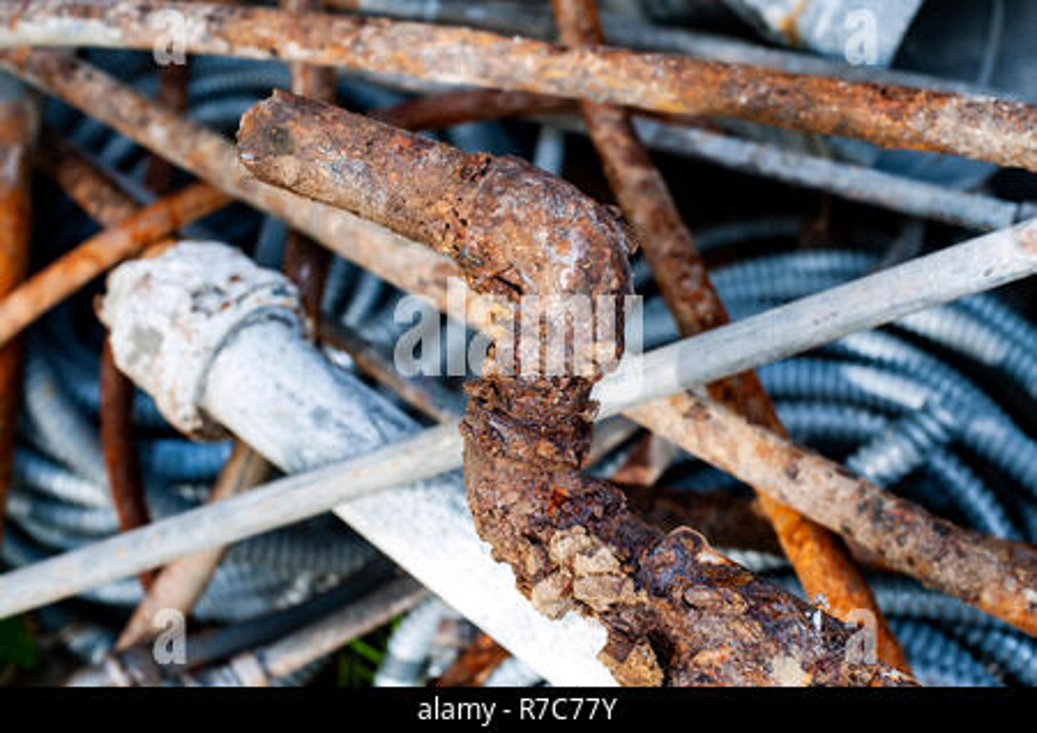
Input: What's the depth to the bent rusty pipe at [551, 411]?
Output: 0.700 m
